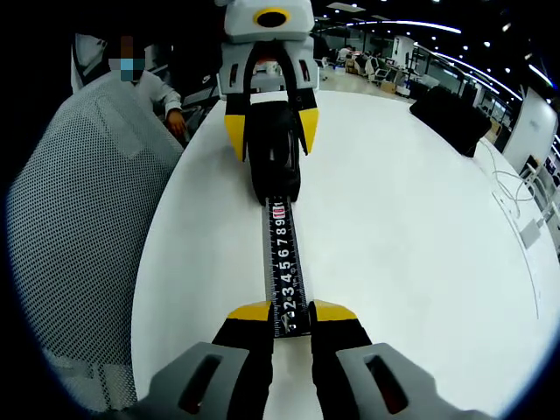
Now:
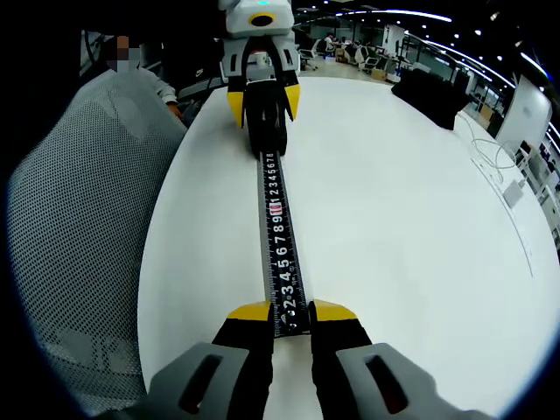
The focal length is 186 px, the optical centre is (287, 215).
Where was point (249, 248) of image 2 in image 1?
hidden
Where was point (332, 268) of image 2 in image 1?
hidden
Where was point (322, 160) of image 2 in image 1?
[341, 206]
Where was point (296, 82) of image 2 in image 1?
[313, 105]
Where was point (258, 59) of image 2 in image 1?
[268, 68]
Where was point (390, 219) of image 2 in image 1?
[414, 285]
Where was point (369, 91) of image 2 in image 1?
[387, 110]
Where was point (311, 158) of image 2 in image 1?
[327, 203]
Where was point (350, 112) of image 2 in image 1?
[370, 137]
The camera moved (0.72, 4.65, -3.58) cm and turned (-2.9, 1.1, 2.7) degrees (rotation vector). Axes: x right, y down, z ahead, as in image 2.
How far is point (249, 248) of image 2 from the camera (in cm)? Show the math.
In image 1: hidden, so can't triangulate
Estimated depth ≈ 15.5 cm
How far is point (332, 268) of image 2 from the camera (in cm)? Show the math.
In image 1: hidden, so can't triangulate
Estimated depth ≈ 14.3 cm
